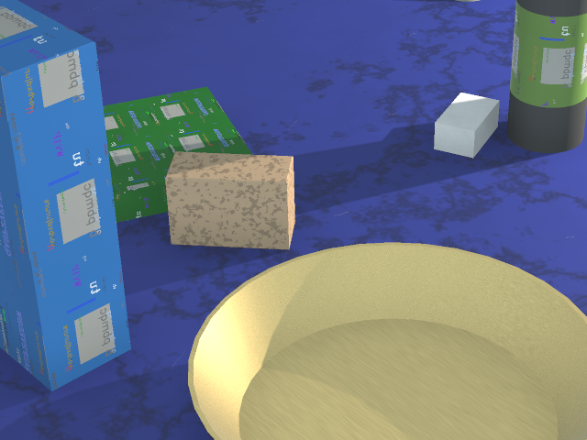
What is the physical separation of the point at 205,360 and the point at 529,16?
1.262ft

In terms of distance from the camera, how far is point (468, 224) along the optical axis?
96.5 centimetres

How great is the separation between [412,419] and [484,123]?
1.092ft

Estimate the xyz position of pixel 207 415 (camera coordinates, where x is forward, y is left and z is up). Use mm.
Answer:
(742, 47, -108)

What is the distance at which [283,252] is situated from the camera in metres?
0.940

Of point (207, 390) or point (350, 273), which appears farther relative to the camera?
point (350, 273)

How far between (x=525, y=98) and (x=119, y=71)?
36.4 centimetres

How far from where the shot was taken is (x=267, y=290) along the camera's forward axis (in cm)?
84.1

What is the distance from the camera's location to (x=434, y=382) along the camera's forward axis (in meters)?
0.813

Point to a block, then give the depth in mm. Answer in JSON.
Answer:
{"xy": [466, 125], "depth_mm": 1037}

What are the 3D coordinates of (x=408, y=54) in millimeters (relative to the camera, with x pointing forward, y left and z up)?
(1194, -102, 147)

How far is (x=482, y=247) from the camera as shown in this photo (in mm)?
939

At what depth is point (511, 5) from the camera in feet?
4.183

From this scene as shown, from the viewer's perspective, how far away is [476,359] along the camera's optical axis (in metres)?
0.831

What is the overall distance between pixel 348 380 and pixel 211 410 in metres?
0.101

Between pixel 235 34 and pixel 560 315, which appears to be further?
pixel 235 34

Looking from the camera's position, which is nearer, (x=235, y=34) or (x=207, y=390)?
(x=207, y=390)

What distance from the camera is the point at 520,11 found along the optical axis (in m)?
1.001
